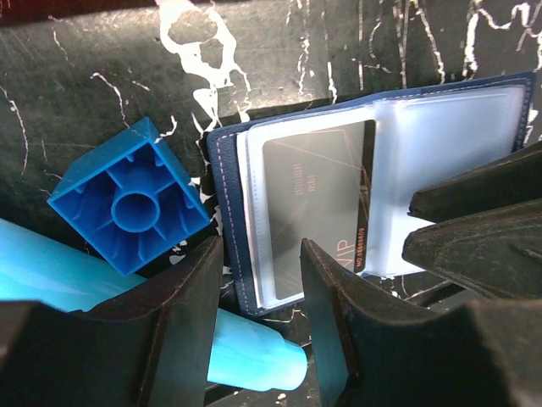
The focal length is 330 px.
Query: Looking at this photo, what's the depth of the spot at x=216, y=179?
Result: 0.136 m
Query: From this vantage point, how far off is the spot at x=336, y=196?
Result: 0.156 m
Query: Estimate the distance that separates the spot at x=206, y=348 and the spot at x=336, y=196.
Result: 0.089 m
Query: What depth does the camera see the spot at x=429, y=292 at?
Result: 0.231 m
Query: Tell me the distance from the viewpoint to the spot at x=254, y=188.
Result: 0.139 m
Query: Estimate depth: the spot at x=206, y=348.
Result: 0.104 m
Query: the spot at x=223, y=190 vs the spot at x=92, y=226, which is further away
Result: the spot at x=223, y=190
